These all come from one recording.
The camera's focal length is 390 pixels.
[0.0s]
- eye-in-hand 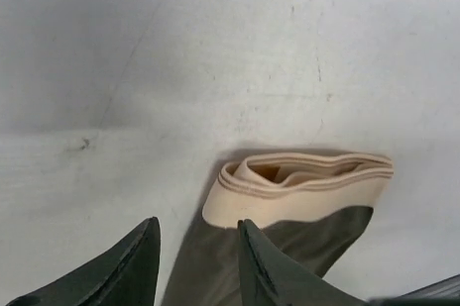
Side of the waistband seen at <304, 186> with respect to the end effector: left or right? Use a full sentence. Relative to the gripper, the waistband seen at <304, 186> is on the right.
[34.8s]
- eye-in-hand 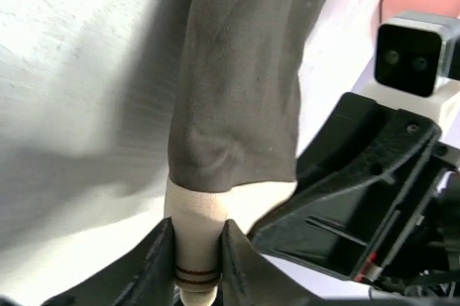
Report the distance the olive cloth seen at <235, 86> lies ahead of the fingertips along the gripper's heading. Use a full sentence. To be level with the olive cloth seen at <235, 86>, the gripper must still advance 0.8in.
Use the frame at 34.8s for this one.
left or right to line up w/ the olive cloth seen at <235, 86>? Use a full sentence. In the photo, the olive cloth seen at <235, 86> is found to the right of the gripper.
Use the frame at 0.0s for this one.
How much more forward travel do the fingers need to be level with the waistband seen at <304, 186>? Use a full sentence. The along-axis distance from the fingertips to the waistband seen at <304, 186> works out to 2.5in.
